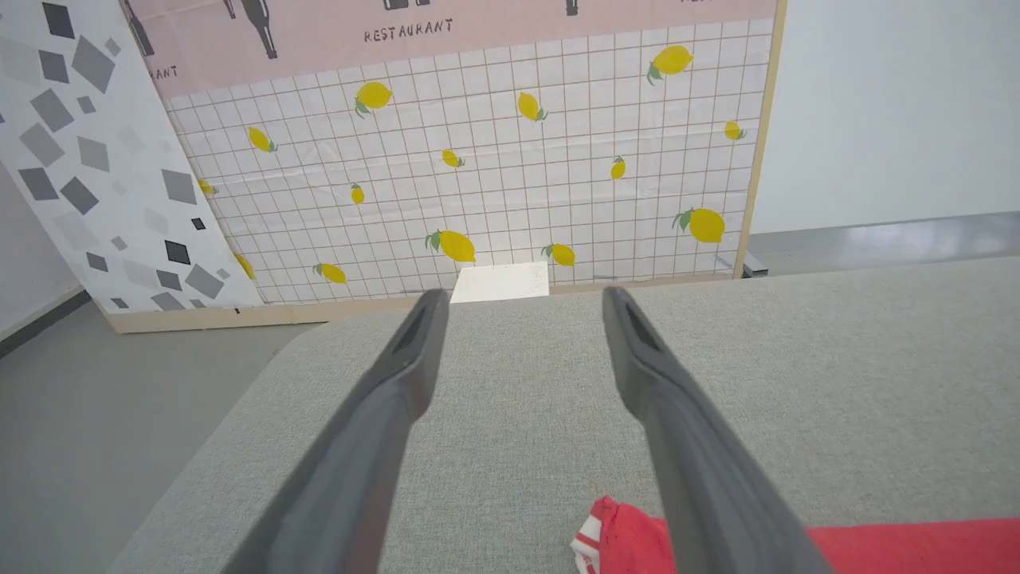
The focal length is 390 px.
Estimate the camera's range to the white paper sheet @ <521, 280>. 92.0 centimeters
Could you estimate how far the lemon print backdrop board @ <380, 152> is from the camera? 86.4 centimeters
